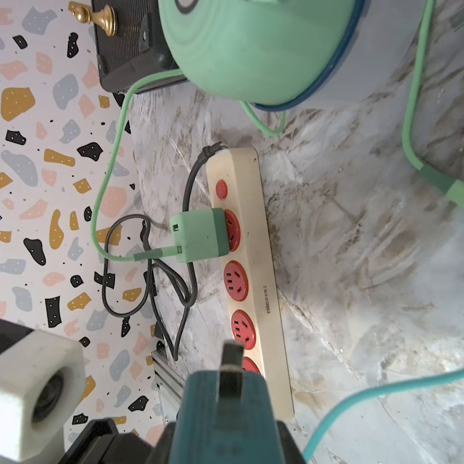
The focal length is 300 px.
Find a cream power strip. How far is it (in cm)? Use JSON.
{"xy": [233, 174], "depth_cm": 25.6}
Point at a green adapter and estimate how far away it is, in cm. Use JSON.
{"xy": [200, 235], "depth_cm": 25.7}
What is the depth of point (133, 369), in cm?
64.8
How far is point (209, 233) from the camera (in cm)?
26.1
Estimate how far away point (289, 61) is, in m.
0.126
